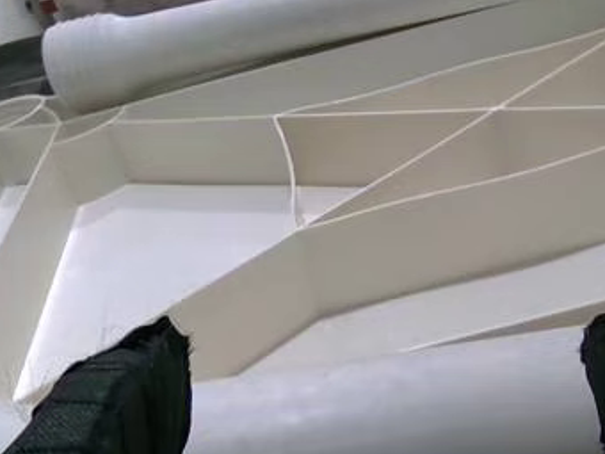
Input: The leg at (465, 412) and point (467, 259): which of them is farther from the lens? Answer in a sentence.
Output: Of the leg at (465, 412) and point (467, 259), the camera is farther from point (467, 259).
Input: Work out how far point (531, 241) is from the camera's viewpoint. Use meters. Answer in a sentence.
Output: The estimated depth of point (531, 241) from the camera is 0.235 meters.
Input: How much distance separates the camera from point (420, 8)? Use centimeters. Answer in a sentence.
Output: The camera is separated from point (420, 8) by 38.1 centimeters.
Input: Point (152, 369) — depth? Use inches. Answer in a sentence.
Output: Point (152, 369) sits 3.5 inches from the camera.
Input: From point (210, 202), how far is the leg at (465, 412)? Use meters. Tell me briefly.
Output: Straight-line distance, point (210, 202) to the leg at (465, 412): 0.230 meters.
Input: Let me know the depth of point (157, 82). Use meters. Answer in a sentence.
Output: The range from the camera to point (157, 82) is 0.396 meters.
